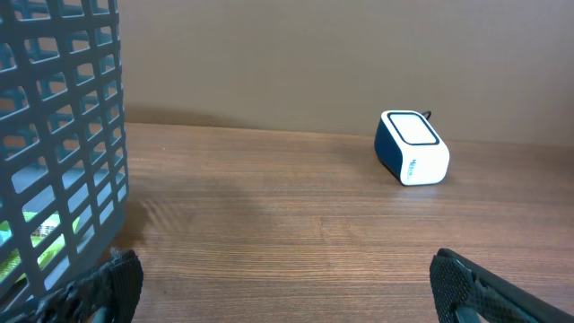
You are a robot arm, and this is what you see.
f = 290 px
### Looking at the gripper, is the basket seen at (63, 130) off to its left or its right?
For alignment with the basket seen at (63, 130), the direction of travel is left.

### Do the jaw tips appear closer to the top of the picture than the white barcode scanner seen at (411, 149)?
No.

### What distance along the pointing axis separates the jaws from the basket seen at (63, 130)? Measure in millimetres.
Along where the gripper points, the separation between its tips and the basket seen at (63, 130) is 125 millimetres.

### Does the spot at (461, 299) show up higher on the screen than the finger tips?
No.

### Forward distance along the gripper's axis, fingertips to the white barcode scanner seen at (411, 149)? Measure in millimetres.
Along the tool axis, the white barcode scanner seen at (411, 149) sits beyond the tool tip by 350 millimetres.

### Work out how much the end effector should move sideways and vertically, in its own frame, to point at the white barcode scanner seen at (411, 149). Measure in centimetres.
The sideways and vertical offset from the gripper's axis to the white barcode scanner seen at (411, 149) is 19.5 centimetres to the right and 11.1 centimetres down.

